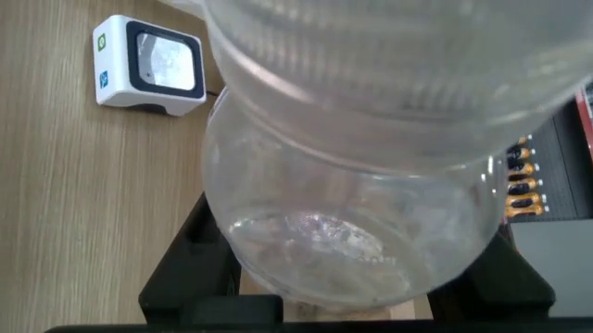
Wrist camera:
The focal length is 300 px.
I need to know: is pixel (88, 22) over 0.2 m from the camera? yes
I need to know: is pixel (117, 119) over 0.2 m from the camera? yes
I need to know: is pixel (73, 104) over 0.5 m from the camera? no
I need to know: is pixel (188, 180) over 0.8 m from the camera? no
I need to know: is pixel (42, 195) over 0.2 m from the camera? yes
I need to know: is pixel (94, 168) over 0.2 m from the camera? yes
